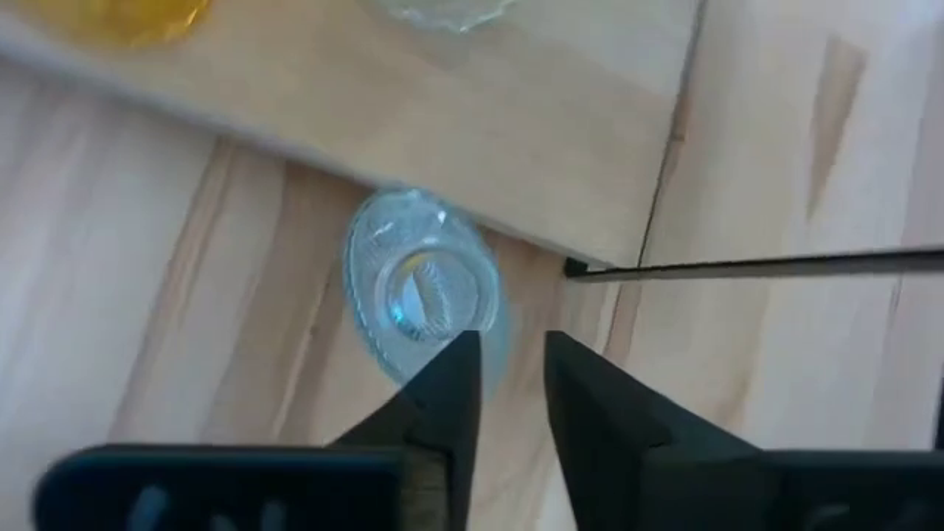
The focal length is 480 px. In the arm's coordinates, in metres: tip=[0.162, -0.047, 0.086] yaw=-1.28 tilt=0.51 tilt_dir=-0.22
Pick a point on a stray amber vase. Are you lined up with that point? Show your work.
Stray amber vase: at (123, 22)
Going straight down, the gripper lands at: (436, 335)
Offset right in the picture ≈ -0.106 m
Offset up in the picture ≈ 0.095 m
Picture right, in the arm's axes = (cos(yaw), sin(yaw)) = (cos(-1.28), sin(-1.28)) = (0.287, -0.958)
Picture up, in the arm's axes = (-sin(yaw), cos(yaw)) = (0.958, 0.287)
Move = offset right × picture right + offset up × picture up = -0.106 × (0.287, -0.958) + 0.095 × (0.958, 0.287) = (0.061, 0.129) m
Target = tip + move = (0.162, -0.047) + (0.061, 0.129) = (0.223, 0.082) m
Length of the move = √(0.061² + 0.129²) = 0.143 m
Lined up (within 0.02 m)? 0.143 ≥ 0.02, so no
